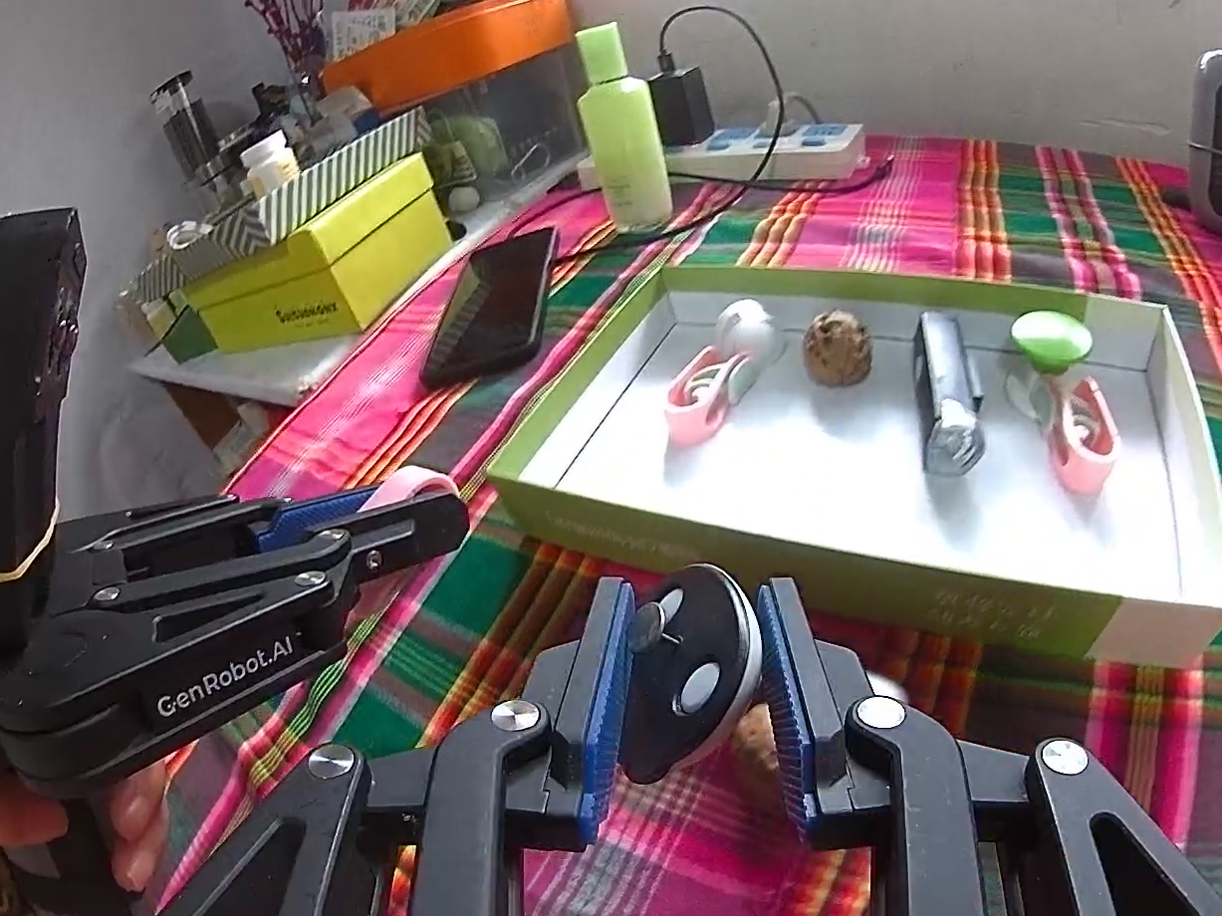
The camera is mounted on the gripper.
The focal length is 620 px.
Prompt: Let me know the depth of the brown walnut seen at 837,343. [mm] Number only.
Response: 238

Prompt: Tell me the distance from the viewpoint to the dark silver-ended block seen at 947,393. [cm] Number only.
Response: 20

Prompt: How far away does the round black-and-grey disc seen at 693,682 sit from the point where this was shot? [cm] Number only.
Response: 10

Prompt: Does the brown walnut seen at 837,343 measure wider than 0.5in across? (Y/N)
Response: Y

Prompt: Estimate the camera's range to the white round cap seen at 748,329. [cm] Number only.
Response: 26

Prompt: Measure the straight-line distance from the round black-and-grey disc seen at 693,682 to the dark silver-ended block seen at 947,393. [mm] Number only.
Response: 143

